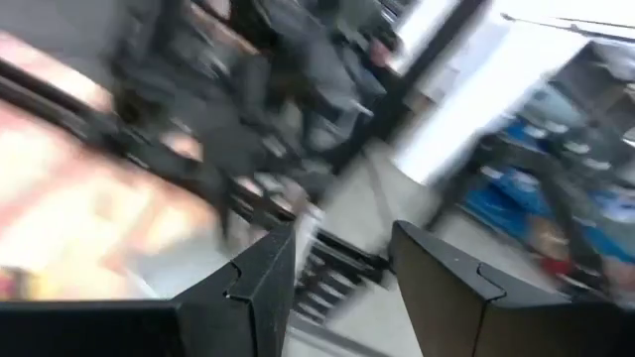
The distance between the lens and the spot at pixel x=237, y=59 is 0.313 meters.
The distance between the lens and the spot at pixel x=504, y=280 is 0.066 meters.
The distance between the lens and the spot at pixel x=164, y=183 is 0.581 meters.
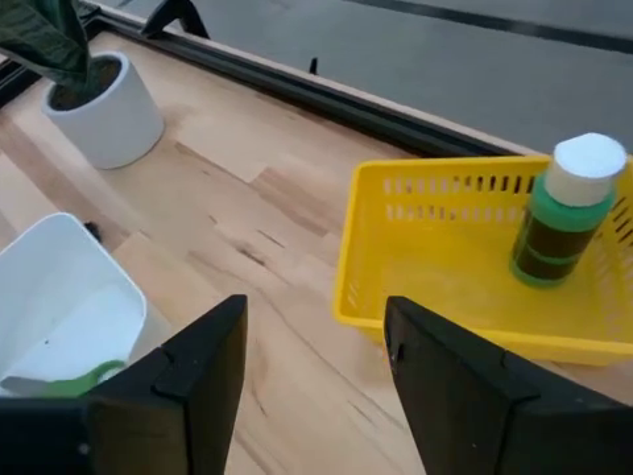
The distance between the lens and the spot at pixel x=45, y=298 is 0.310 meters.
The distance between the lens and the spot at pixel x=177, y=141 is 0.430 meters.
The distance between the lens and the spot at pixel x=484, y=49 is 1.699 meters.
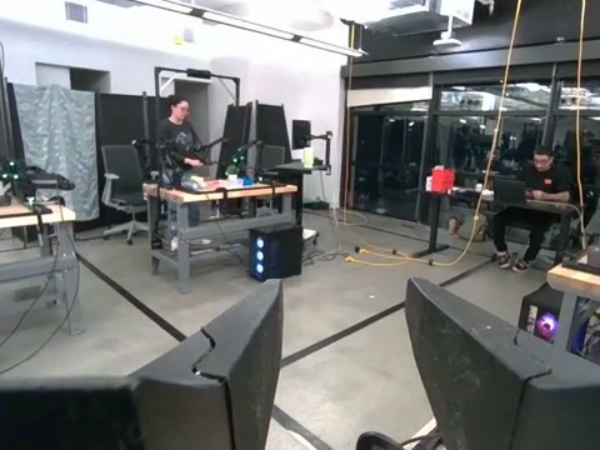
The distance between the lens and the spot at pixel x=166, y=288 is 3.609 meters.
The distance between the lens and the spot at pixel x=390, y=200 is 5.755 meters.
The distance between the lens and the spot at pixel x=63, y=103 is 4.516 meters.
